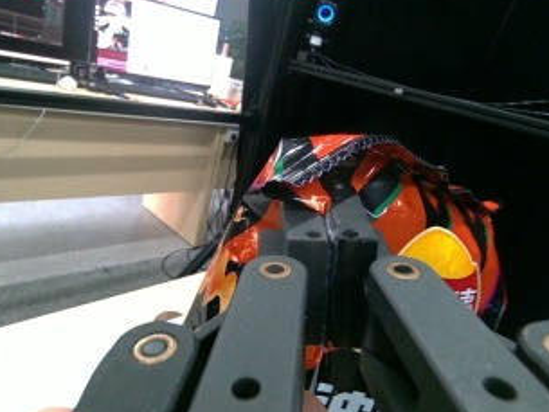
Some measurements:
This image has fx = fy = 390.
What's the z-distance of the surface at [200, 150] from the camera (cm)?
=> Approximately 189.1 cm
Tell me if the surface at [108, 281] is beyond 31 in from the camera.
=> Yep
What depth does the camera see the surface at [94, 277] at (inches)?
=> Approximately 65.5 in
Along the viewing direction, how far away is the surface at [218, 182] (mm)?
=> Approximately 2005 mm
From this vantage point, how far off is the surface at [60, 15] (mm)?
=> Approximately 1582 mm
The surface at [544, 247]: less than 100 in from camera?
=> Yep
